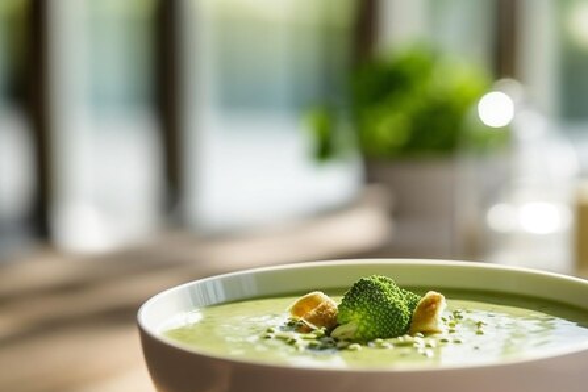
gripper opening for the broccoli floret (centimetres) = 3
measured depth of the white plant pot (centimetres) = 133
